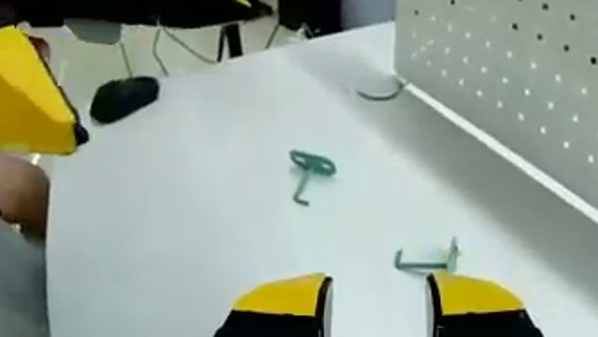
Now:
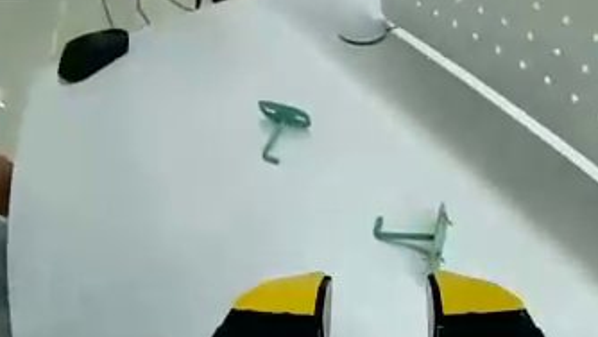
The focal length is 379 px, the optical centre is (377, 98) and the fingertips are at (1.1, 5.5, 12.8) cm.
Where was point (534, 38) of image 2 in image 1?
[530, 93]
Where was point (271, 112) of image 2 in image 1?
[300, 160]
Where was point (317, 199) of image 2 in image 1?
[343, 237]
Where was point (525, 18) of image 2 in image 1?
[523, 77]
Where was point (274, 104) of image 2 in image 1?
[304, 154]
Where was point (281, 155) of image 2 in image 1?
[310, 198]
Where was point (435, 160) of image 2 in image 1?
[447, 202]
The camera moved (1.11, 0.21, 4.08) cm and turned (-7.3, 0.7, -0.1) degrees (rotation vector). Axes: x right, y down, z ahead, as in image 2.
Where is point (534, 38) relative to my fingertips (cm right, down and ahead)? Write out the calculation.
Same point in image 1: (530, 93)
Lens distortion: small
Without the rotation = (530, 93) rotated by (7.3, -0.7, 0.1) degrees = (526, 45)
Disparity in x = 526 - 534 = -8 px, too small to triangulate
Estimated depth ~ 26.5 cm
Right of the camera ~ 11.8 cm
Down from the camera ~ -4.5 cm
From the fingertips = (right, down, depth) - fingertips = (11.8, -4.5, 26.5) - (1.1, 5.5, 12.8) = (10.7, -10.0, 13.7) cm
Would closing now pinch that exact spot? no
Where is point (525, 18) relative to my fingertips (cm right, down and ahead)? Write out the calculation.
Same point in image 1: (523, 77)
Lens distortion: too large to triangulate
Estimated depth ~ 26.5 cm
Right of the camera ~ 11.1 cm
Down from the camera ~ -6.0 cm
From the fingertips = (right, down, depth) - fingertips = (11.1, -6.0, 26.5) - (1.1, 5.5, 12.8) = (10.0, -11.5, 13.7) cm
Would closing now pinch that exact spot? no
